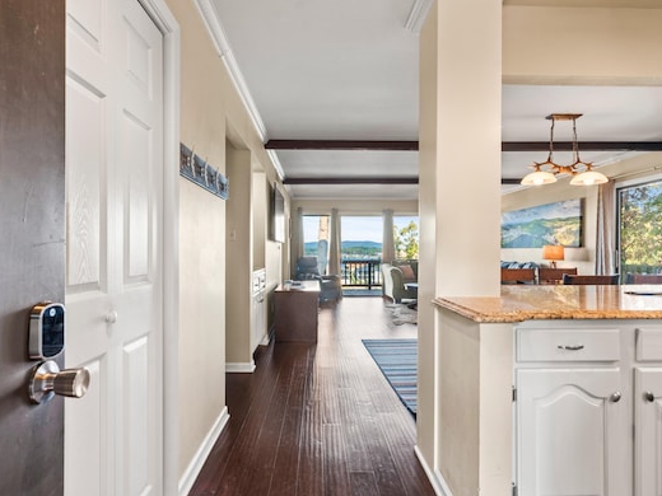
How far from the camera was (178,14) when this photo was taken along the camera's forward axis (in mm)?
1835

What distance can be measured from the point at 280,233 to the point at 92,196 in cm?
522

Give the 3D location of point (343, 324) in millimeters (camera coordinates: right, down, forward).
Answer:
(184, 1171, 6202)

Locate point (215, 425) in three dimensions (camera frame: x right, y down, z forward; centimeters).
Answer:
(-70, 107, 246)

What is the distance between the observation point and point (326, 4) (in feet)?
7.32

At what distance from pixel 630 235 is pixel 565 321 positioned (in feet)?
18.8

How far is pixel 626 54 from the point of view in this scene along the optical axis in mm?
2269

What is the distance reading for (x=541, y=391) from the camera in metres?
1.55

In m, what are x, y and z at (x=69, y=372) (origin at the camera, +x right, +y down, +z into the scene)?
(-0.41, 0.19, 0.63)

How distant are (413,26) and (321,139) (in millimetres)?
2680

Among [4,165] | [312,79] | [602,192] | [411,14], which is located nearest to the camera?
[4,165]

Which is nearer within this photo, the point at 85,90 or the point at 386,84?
the point at 85,90

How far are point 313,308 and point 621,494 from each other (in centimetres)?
374

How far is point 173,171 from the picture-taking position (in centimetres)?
173

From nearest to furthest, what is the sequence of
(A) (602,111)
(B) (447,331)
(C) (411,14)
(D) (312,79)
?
(B) (447,331), (C) (411,14), (D) (312,79), (A) (602,111)

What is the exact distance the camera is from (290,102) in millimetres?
3739

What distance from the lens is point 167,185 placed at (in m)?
1.71

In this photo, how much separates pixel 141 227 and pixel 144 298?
0.89 feet

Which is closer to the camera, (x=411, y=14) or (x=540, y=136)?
(x=411, y=14)

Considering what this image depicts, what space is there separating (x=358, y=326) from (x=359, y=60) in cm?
407

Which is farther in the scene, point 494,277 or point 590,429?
point 494,277

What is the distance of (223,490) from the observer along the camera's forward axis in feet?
6.36

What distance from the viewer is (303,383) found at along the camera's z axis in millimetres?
3463
